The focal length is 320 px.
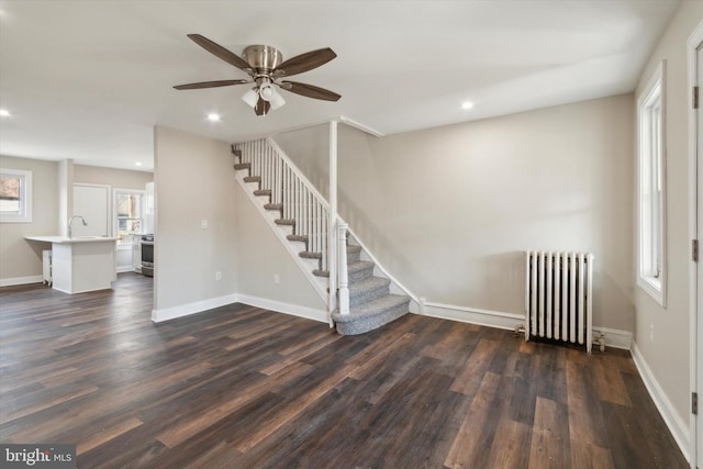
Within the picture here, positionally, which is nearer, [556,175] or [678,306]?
[678,306]

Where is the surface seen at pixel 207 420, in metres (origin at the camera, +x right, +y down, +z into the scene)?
(-0.90, 1.16, 2.01)

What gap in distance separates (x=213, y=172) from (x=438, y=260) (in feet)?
11.1

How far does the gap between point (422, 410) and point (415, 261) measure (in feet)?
7.58

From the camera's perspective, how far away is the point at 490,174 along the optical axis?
12.1 ft

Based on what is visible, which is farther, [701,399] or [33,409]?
[33,409]

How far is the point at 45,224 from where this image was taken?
6520mm

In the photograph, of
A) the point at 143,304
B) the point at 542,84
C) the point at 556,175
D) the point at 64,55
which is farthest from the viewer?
the point at 143,304

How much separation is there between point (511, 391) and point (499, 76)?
2.47 m

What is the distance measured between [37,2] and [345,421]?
2.95 metres

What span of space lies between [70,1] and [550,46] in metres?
2.93

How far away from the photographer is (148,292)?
5.64 metres

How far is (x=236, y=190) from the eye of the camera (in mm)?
4934

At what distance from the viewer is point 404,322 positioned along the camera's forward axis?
3.94 m

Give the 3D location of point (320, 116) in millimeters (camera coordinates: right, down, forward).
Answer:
(-356, -1337, 3648)

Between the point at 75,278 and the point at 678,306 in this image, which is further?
the point at 75,278

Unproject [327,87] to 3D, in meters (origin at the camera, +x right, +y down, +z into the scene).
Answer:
(-0.21, -1.30, 2.83)

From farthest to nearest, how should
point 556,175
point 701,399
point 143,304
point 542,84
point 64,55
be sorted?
point 143,304
point 556,175
point 542,84
point 64,55
point 701,399

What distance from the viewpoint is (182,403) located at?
2189 millimetres

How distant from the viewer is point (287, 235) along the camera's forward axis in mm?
4379

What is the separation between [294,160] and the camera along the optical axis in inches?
214

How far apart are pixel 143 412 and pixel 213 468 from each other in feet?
2.67

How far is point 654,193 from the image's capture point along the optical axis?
2664mm
